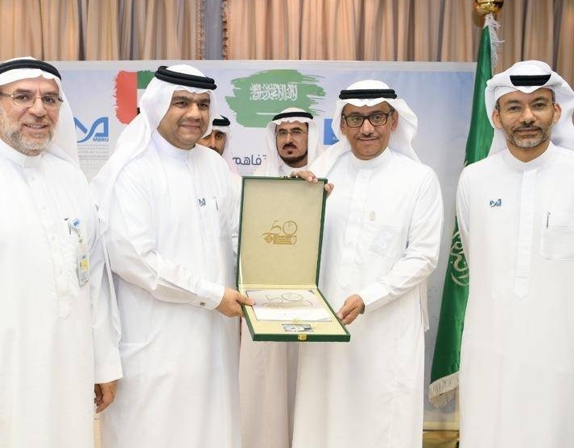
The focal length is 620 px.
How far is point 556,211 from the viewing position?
2.39 m

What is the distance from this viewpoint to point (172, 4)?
185 inches

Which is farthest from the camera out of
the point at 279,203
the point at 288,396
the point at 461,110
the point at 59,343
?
the point at 461,110

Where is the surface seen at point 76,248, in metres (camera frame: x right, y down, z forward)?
(-0.73, 0.08, 2.14)

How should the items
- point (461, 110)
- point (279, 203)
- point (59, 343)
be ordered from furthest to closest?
point (461, 110) → point (279, 203) → point (59, 343)

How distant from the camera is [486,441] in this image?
2467mm

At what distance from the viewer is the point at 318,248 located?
2551mm

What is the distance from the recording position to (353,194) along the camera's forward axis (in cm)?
268

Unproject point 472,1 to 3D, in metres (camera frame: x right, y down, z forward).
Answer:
(1.35, -1.62, 4.62)

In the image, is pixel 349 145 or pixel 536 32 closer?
pixel 349 145

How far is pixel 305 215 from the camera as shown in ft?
8.38

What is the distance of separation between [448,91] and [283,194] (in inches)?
82.6

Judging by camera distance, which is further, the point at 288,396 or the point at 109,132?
the point at 109,132

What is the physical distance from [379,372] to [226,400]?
0.63m

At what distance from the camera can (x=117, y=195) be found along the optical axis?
2366 millimetres

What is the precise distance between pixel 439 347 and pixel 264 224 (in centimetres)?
190

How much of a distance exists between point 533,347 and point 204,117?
156cm

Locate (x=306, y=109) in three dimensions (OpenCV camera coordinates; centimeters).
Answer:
(13, -77, 422)

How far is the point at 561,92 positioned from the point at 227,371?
1.73 m

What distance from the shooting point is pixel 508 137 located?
2.49 metres

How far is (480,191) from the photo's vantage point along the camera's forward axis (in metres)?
2.57

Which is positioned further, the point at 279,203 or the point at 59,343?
the point at 279,203

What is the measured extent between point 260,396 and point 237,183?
1.20m
